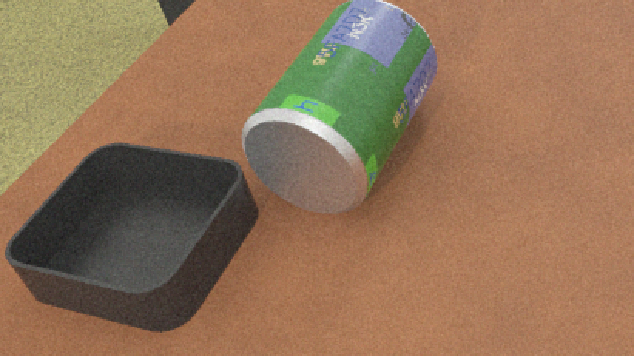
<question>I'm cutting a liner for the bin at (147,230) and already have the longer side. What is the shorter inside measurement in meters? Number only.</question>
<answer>0.091</answer>
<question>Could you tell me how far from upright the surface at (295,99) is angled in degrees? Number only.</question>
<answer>89</answer>
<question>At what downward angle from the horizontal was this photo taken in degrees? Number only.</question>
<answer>41</answer>
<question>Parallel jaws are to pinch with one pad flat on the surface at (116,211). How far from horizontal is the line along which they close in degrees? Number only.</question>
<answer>90</answer>
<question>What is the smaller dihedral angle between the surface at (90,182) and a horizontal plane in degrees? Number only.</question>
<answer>90</answer>
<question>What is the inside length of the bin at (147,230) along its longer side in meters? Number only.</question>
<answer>0.103</answer>
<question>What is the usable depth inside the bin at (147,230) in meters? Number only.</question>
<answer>0.029</answer>
